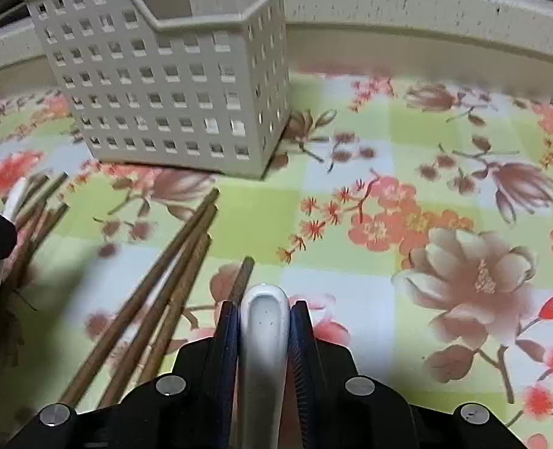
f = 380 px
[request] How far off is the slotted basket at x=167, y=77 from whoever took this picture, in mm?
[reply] 193
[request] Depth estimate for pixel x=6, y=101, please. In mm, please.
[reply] 407
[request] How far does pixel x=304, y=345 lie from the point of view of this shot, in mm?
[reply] 99
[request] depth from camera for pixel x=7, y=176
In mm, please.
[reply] 279
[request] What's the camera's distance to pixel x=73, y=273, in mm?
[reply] 199
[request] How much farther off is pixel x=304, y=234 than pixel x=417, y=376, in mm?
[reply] 60
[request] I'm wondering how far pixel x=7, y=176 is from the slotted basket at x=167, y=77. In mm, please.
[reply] 208
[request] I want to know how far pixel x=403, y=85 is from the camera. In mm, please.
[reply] 311
